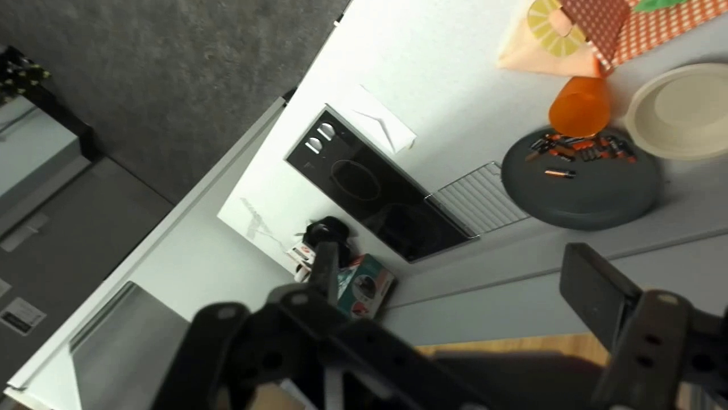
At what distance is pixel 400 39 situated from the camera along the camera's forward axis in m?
0.736

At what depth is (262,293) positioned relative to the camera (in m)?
1.773

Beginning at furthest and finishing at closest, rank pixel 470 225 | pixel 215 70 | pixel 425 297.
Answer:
pixel 215 70 > pixel 425 297 > pixel 470 225

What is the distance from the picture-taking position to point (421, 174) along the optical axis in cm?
97.7

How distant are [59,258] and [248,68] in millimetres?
2851

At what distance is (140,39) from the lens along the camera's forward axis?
8.486ft

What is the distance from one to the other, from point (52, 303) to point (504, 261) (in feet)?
13.386

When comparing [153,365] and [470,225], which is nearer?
[153,365]

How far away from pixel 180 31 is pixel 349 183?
1.836 m

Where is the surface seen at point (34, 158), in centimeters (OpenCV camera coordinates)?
(-304.2, -43.0, 383.8)

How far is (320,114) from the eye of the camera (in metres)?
0.973

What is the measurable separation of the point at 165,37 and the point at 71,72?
1438 mm

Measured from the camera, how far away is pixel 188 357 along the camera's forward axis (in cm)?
9.2

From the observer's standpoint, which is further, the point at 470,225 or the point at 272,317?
the point at 470,225

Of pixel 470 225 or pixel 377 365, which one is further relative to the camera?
pixel 470 225

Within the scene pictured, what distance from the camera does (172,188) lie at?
161.00 inches

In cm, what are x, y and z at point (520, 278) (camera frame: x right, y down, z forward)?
(34.3, 16.1, 92.6)

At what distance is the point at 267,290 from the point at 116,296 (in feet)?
4.539

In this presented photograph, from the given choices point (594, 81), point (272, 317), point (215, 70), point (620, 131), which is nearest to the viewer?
point (272, 317)

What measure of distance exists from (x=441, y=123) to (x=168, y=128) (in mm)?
2973

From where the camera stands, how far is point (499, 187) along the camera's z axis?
0.890 metres

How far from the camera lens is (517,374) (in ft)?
0.294

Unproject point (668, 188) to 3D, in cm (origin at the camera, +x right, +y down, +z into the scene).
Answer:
(51.9, -2.9, 71.5)
